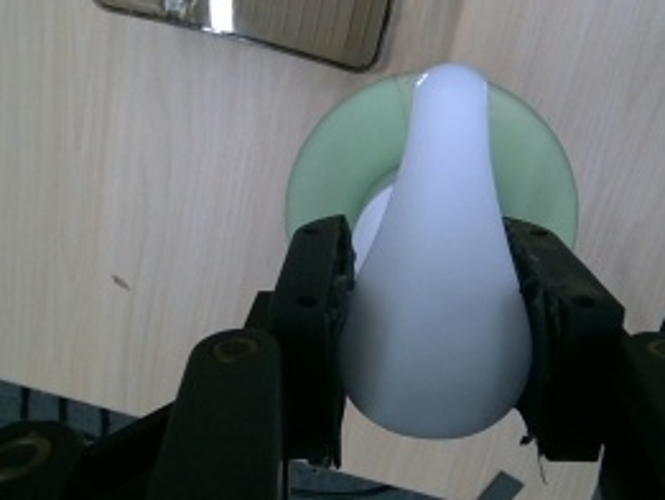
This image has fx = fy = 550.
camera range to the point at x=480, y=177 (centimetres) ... 10
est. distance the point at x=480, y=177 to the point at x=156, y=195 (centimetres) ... 34
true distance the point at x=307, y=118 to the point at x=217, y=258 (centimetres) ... 12
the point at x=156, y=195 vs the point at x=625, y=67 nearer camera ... point at x=625, y=67
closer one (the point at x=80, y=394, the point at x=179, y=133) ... point at x=179, y=133
